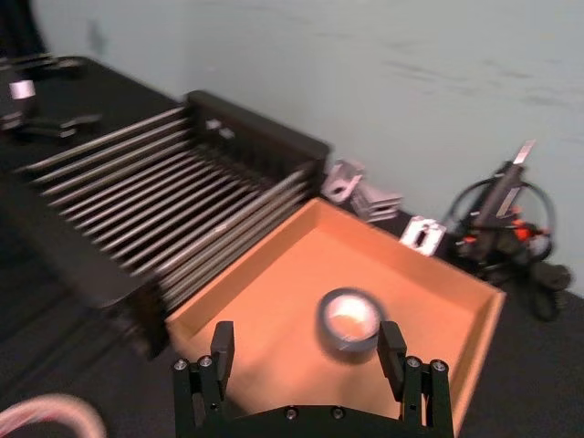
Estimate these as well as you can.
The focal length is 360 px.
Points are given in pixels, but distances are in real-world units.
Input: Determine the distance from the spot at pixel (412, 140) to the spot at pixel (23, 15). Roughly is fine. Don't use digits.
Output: Ninety-seven centimetres
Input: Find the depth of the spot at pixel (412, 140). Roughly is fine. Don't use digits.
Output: Forty-one centimetres
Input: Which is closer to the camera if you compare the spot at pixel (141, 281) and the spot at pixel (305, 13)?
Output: The spot at pixel (141, 281)
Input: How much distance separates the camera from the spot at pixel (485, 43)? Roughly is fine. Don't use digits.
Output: Thirty-two centimetres
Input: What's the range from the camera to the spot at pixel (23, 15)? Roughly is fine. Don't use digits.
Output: Eighty-four centimetres
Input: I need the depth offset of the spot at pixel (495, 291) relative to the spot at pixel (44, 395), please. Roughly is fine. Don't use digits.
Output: Five centimetres
